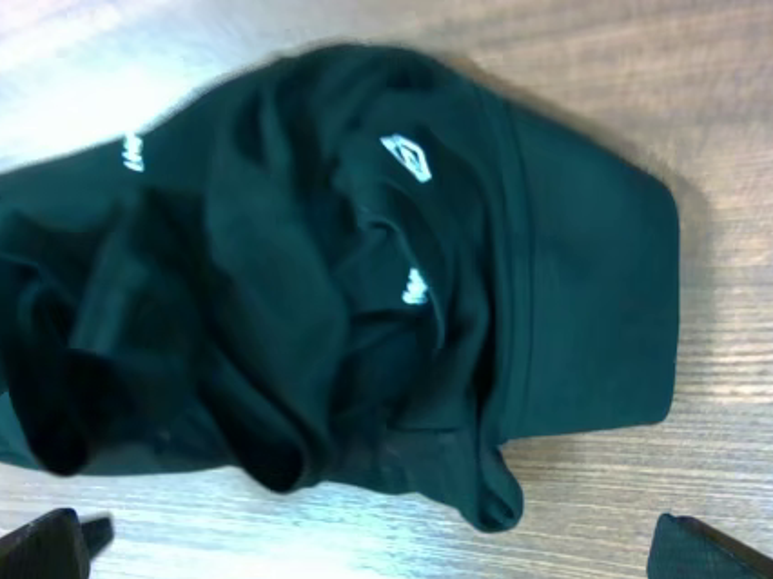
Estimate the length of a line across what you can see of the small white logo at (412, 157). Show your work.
Real size ≈ 2.0 cm
Opposite edges: (391, 136), (431, 176)
Size in pixels = √((431 - 391)² + (176 - 136)²) = 57 px
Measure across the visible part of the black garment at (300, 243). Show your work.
Real size ≈ 18.7 cm
Opposite edges: (268, 488), (326, 50)
Size in pixels = √((326 - 268)² + (488 - 50)²) = 442 px
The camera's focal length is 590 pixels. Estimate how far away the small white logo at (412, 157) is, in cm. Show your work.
Distance from the camera = focal length · real size / size in pixels = 590 · 2.0 / 57 = 20.7 cm
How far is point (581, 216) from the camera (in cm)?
20.8
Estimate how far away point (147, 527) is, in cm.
34.3
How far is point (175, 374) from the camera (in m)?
0.261
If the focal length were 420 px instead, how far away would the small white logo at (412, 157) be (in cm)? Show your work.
Distance from the camera = focal length · real size / size in pixels = 420 · 2.0 / 57 = 14.7 cm
